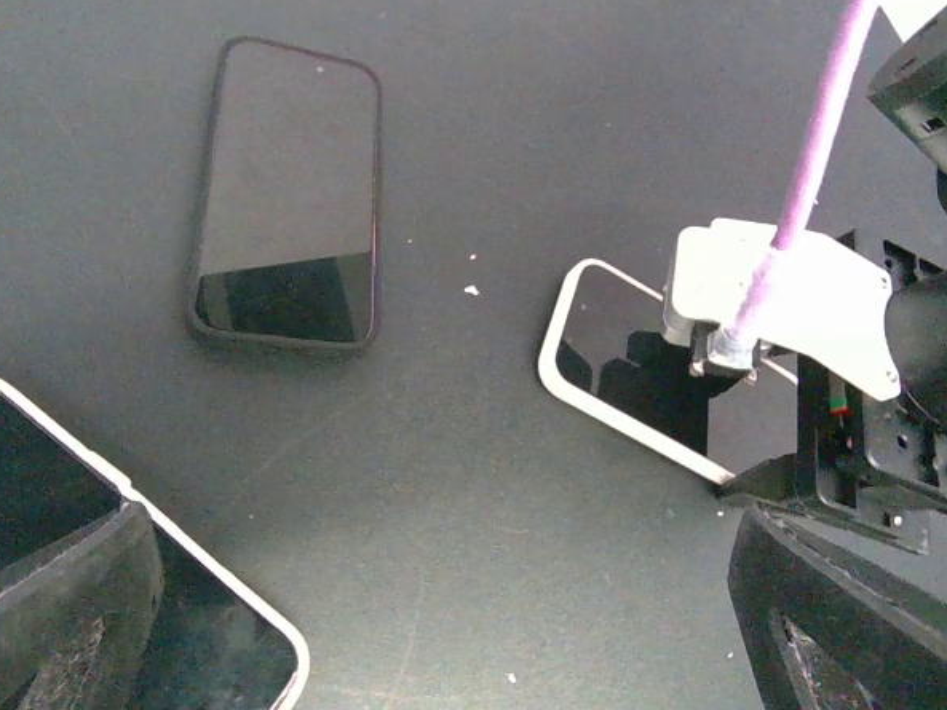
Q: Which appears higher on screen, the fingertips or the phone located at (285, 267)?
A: the phone located at (285, 267)
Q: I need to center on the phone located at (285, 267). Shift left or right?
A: left
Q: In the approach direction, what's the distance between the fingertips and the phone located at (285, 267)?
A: about 0.165m
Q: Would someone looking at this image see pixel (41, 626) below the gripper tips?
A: yes
